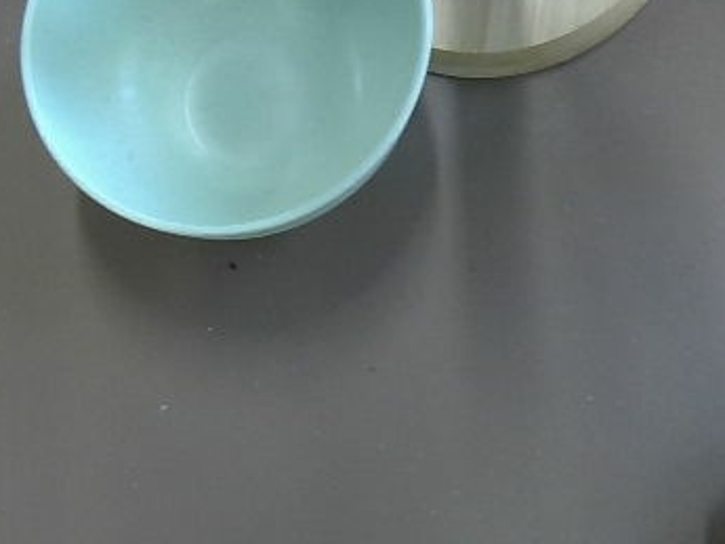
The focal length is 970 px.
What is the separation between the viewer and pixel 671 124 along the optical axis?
0.356 meters

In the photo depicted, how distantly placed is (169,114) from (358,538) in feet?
0.557

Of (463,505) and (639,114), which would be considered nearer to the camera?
(463,505)

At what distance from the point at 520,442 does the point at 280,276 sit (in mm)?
106

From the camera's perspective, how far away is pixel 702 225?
13.64 inches

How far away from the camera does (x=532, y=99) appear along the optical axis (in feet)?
1.196

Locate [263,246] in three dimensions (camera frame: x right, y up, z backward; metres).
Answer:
(-0.037, 0.009, -0.364)

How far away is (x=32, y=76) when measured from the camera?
0.327 m

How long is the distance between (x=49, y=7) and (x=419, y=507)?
212 mm

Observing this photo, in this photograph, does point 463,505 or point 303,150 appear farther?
point 303,150

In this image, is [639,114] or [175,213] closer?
[175,213]

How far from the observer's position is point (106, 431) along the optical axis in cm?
35.6

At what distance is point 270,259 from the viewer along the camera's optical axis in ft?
1.190

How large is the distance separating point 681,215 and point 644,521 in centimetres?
11.0

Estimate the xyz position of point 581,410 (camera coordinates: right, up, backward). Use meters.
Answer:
(0.077, -0.049, -0.338)

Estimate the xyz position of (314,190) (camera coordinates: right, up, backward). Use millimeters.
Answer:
(-17, 29, -347)

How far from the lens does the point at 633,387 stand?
1.107 feet

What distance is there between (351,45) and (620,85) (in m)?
0.099

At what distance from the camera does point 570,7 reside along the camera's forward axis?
1.183 feet

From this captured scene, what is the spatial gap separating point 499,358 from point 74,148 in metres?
0.163

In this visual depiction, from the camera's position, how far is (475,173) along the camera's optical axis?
0.360 meters
